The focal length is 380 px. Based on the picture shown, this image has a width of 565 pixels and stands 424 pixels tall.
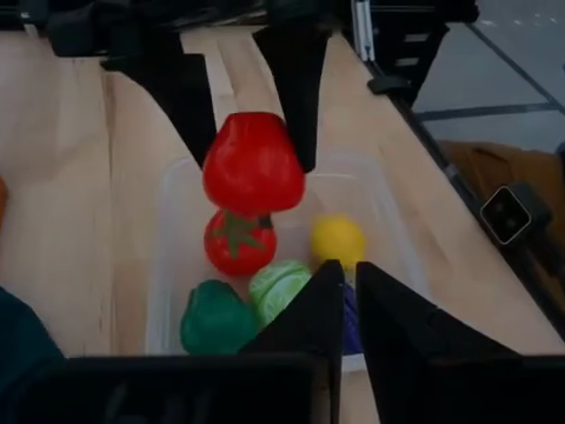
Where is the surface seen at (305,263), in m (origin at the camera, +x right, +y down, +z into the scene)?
(0.020, 0.044, 0.326)

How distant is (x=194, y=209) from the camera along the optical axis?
353 mm

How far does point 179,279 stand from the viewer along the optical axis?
0.308 metres

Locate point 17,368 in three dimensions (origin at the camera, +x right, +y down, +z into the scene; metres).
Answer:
(-0.158, 0.093, 0.239)

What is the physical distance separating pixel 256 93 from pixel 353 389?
0.352m

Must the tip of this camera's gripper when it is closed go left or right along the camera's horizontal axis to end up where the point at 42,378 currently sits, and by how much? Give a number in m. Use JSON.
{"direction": "left", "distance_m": 0.042}

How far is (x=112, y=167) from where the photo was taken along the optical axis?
14.83 inches

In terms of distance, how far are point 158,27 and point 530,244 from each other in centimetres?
33.5

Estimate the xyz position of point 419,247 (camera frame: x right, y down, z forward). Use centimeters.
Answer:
(12.7, 3.3, 34.3)

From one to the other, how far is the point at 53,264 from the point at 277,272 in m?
0.178

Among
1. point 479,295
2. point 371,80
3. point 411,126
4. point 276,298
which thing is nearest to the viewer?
point 276,298

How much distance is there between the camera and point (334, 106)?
0.472 m

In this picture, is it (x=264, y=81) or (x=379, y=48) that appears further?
(x=379, y=48)

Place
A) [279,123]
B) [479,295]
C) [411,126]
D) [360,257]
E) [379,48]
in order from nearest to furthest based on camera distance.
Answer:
1. [279,123]
2. [360,257]
3. [479,295]
4. [411,126]
5. [379,48]

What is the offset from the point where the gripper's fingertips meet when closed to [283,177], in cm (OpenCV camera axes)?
(-1.9, -3.8, 9.1)

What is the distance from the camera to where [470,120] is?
6.794 feet

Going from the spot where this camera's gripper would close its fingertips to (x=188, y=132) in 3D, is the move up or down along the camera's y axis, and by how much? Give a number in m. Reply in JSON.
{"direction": "up", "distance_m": 0.066}

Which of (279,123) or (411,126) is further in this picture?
(411,126)

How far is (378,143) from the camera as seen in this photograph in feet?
1.423

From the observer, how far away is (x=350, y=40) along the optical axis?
58.1 cm

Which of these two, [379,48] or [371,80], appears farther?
[379,48]

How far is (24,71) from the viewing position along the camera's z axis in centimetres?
45.8

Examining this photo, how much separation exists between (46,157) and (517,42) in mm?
3334

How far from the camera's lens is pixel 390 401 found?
74 millimetres

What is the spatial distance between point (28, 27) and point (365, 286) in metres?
0.576

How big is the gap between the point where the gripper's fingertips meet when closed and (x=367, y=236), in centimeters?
24.8

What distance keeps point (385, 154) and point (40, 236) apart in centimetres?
33.6
